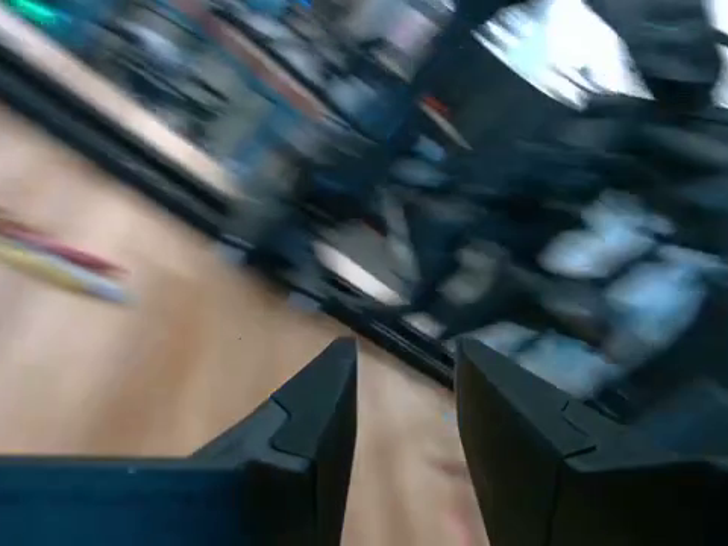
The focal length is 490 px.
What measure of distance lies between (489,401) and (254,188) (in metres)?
0.574

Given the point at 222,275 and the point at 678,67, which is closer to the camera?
the point at 678,67

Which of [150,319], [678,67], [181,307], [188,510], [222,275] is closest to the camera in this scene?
[188,510]

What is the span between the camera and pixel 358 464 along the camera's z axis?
44.8cm

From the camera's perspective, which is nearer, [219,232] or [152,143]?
[219,232]

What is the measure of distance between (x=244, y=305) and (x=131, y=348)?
147mm

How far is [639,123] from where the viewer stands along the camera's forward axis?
286mm

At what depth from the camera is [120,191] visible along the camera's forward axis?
0.473m

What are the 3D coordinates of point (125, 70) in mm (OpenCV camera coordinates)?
(-1068, -905, 2189)

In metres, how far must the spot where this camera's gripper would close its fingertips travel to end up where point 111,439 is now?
0.261

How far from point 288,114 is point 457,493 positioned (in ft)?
4.046

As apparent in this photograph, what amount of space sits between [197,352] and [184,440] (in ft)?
0.278

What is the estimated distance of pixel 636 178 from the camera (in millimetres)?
278

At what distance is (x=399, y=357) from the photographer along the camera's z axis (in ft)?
2.178

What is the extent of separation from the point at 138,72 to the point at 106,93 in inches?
75.63

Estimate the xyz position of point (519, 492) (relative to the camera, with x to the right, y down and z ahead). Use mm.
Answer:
(23, 33, 73)

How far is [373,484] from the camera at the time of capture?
17.38 inches

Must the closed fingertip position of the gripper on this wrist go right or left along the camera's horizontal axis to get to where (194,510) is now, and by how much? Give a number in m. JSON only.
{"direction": "left", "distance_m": 0.023}

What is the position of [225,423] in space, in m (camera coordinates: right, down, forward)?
(-0.105, 0.114, 0.369)

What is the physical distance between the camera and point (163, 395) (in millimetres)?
345

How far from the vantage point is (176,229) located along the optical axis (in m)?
0.496

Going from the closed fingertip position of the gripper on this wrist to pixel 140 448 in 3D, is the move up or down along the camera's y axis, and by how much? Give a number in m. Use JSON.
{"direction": "down", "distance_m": 0.090}

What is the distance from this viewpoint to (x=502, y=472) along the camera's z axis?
0.079 meters

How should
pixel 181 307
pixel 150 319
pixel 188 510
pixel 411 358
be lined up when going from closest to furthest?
1. pixel 188 510
2. pixel 150 319
3. pixel 181 307
4. pixel 411 358

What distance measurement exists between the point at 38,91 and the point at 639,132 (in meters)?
0.510

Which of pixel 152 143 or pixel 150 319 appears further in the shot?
pixel 152 143

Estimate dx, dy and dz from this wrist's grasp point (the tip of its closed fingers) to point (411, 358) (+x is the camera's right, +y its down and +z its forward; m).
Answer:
(0.055, 0.097, 0.563)
